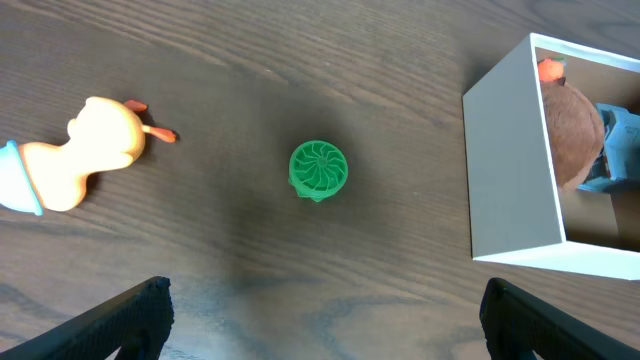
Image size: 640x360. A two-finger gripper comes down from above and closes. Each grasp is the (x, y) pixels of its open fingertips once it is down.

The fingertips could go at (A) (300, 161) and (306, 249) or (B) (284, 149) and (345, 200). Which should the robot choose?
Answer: B

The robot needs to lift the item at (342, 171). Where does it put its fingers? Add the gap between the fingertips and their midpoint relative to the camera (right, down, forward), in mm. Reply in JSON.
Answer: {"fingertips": [[279, 156], [349, 193]], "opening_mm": 73, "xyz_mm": [-7, -5, 299]}

